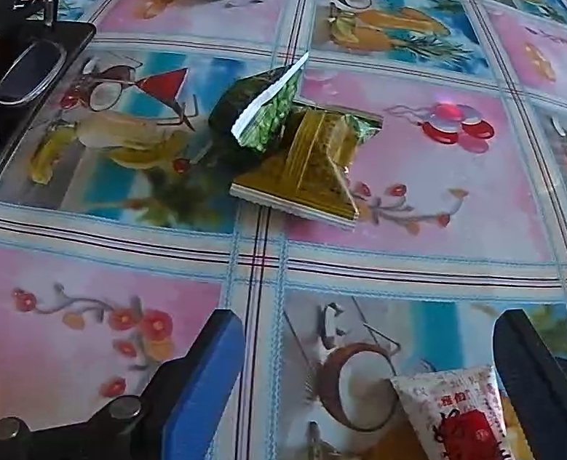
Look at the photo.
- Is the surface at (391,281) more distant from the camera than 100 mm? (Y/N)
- Y
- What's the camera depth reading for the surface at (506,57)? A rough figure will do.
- about 289 mm
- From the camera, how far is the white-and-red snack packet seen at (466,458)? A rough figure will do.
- about 122 mm
